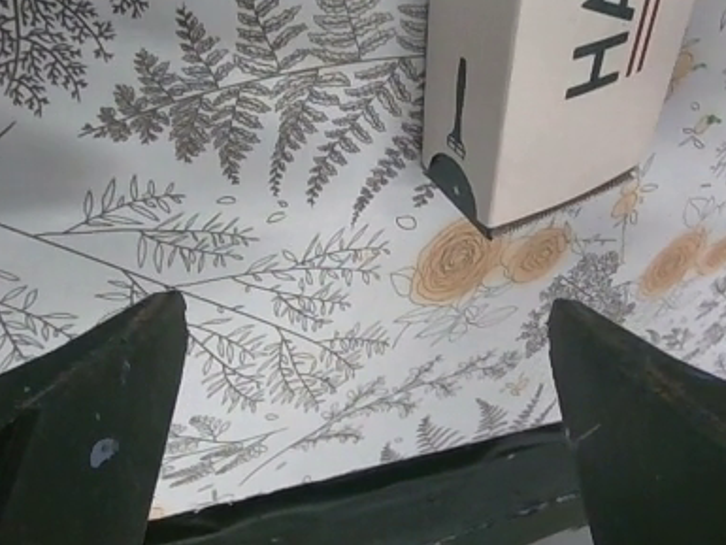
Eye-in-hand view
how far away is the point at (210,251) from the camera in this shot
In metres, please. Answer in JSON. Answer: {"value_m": 0.192}
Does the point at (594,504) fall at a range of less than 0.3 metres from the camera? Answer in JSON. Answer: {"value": true}
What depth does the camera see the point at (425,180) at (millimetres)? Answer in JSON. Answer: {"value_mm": 217}
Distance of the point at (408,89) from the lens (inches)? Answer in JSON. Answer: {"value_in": 7.5}
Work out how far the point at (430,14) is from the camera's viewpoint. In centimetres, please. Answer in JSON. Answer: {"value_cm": 17.5}
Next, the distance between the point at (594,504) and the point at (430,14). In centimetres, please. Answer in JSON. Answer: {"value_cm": 11.5}
